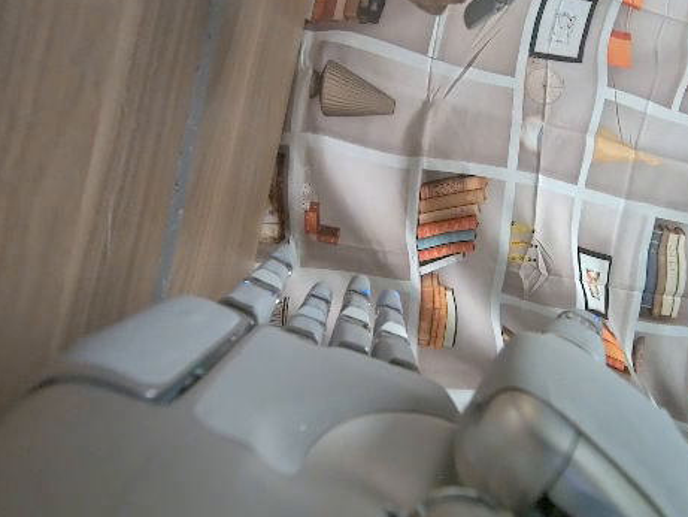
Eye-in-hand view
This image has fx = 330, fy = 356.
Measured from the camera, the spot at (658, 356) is 55.8 cm away.
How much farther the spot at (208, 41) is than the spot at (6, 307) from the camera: 11.3 cm.
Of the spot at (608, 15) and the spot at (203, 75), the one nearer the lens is the spot at (203, 75).
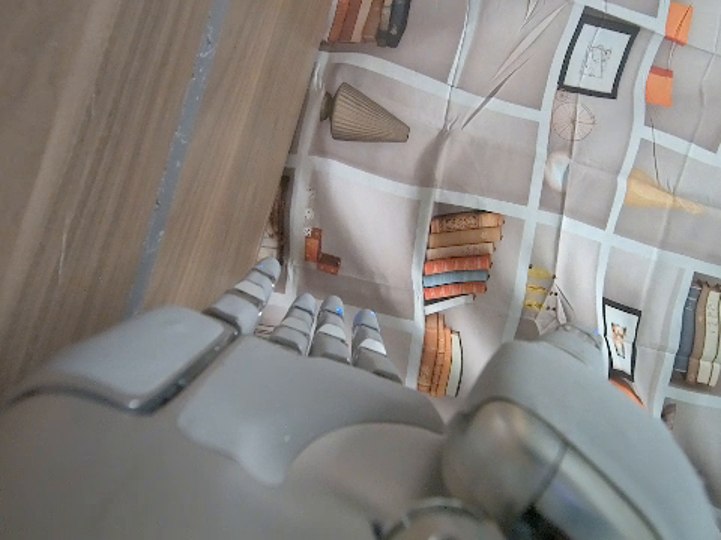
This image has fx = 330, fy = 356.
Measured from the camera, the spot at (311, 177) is 48.8 cm away.
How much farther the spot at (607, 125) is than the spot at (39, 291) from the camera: 36.2 cm.
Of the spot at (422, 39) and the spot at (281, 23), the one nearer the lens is the spot at (281, 23).
